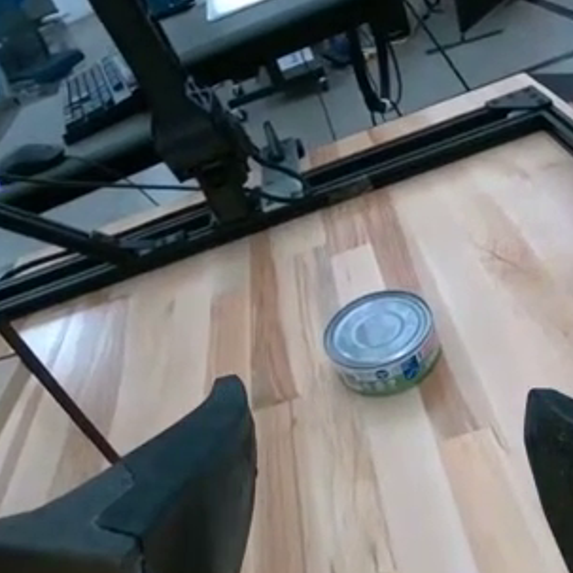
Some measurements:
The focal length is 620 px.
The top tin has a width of 8.5 centimeters.
